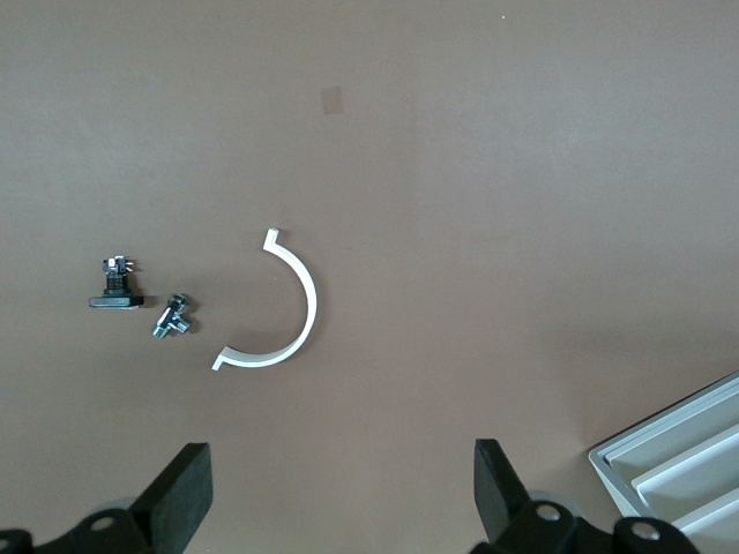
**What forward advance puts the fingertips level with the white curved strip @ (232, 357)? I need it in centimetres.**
around 40.7 centimetres

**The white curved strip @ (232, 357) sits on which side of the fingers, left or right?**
left

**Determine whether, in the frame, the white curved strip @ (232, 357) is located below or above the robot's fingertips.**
above

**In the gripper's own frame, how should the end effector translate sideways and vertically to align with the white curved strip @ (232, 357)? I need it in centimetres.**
left by 17.1 centimetres, then down by 7.1 centimetres

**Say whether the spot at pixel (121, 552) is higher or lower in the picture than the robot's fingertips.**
lower

